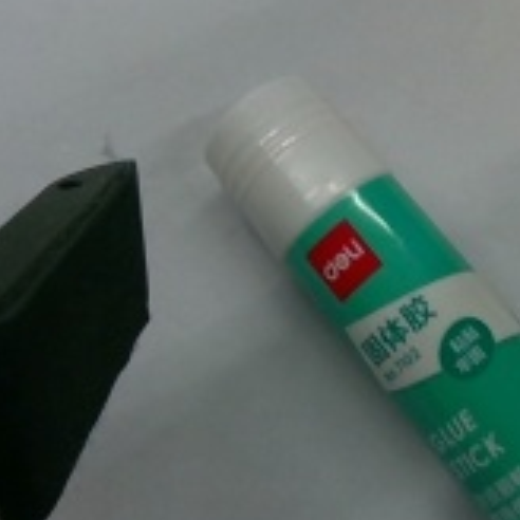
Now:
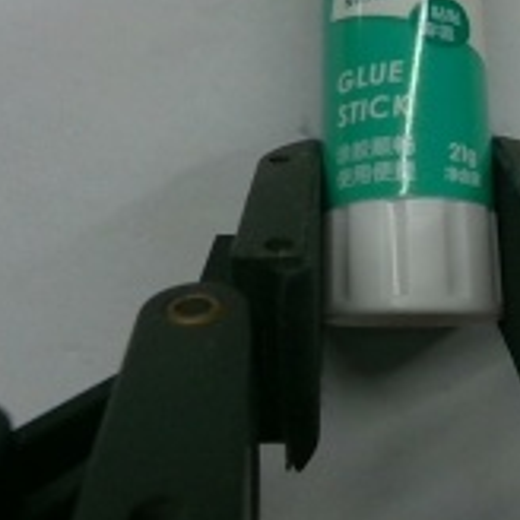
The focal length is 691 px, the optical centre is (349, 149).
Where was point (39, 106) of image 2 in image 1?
hidden
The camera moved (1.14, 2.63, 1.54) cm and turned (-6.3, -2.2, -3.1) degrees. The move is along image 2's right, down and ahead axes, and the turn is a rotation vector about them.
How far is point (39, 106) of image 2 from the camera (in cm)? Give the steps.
Match in image 1: hidden, so can't triangulate
Depth by eye ≈ 11.9 cm
